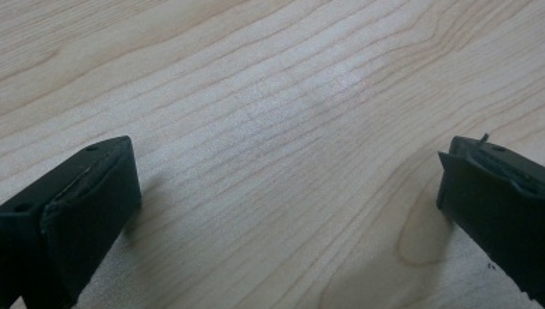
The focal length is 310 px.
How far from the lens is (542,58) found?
0.120 metres

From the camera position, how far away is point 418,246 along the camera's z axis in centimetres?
9.2

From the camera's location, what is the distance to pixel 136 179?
0.086 metres

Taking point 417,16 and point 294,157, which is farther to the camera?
point 417,16

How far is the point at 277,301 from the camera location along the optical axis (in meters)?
0.085

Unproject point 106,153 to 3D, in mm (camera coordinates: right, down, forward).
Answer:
(-40, 0, 73)

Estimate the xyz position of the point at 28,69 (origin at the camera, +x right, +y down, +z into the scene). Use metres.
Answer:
(-0.091, -0.032, 0.111)

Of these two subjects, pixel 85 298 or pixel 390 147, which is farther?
pixel 390 147

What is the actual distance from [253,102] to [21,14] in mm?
104

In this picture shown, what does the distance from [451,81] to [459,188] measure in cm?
5.4

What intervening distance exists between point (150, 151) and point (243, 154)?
0.031 m

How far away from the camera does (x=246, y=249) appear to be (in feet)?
0.295

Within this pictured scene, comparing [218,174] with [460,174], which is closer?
[460,174]

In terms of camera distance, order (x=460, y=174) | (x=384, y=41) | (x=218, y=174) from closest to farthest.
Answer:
1. (x=460, y=174)
2. (x=218, y=174)
3. (x=384, y=41)

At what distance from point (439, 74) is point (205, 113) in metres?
0.088

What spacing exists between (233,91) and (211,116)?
0.013 meters

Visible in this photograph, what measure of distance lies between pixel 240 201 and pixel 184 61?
0.058 metres

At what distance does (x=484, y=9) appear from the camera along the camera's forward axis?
0.422 feet

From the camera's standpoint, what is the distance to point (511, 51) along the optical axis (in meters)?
0.121

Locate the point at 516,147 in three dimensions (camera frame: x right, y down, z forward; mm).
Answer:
(82, -2, 105)

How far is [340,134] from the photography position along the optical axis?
105 millimetres

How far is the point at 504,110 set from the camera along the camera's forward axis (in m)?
0.110

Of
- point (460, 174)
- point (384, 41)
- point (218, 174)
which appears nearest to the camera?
point (460, 174)
